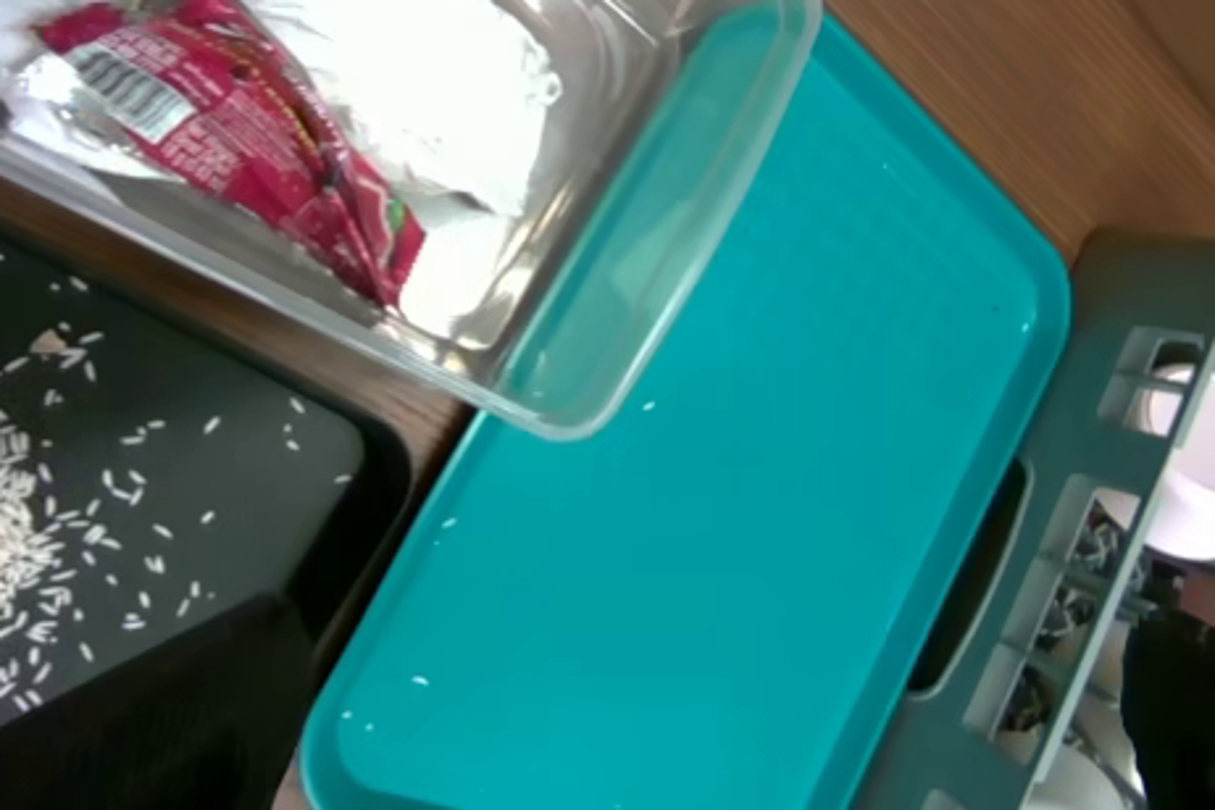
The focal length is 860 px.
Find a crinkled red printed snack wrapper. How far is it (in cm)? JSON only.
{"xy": [201, 88], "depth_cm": 24.8}
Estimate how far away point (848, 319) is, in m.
0.452
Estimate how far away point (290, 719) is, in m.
0.092
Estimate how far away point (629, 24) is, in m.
0.365
